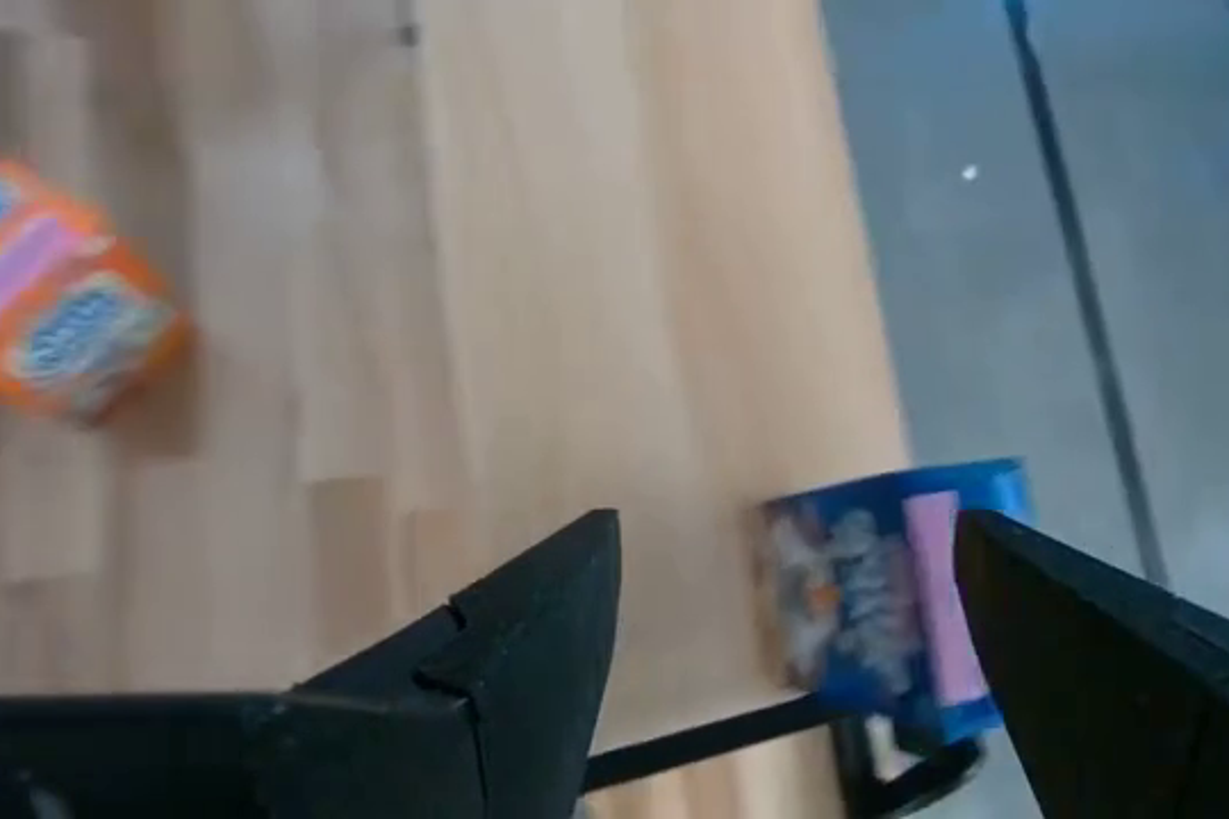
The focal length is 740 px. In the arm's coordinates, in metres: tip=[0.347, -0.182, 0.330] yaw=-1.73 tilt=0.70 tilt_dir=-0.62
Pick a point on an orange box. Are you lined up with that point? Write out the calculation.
Orange box: at (83, 317)
Spot straight below the gripper: (533, 584)
Gap right in the image ≈ -0.194 m
Gap up in the image ≈ 0.100 m
Image right, in the arm's axes = (cos(yaw), sin(yaw)) = (cos(-1.73), sin(-1.73)) = (-0.159, -0.987)
Image up, in the arm's axes = (-sin(yaw), cos(yaw)) = (0.987, -0.159)
Move = gap right * image right + gap up * image up = -0.194 * (-0.159, -0.987) + 0.100 * (0.987, -0.159) = (0.130, 0.176) m
Goal = tip + move = (0.347, -0.182) + (0.130, 0.176) = (0.477, -0.006) m
Length of the move = sqrt(0.130^2 + 0.176^2) = 0.219 m
Lined up (within 0.02 m)? 0.219 >= 0.02, so no
